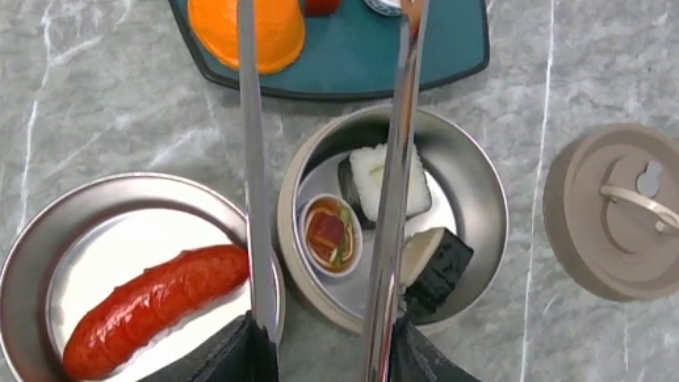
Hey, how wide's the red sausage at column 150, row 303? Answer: About 2.6 centimeters.
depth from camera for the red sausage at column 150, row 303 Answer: About 22.8 centimeters.
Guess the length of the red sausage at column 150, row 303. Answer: About 9.1 centimeters.
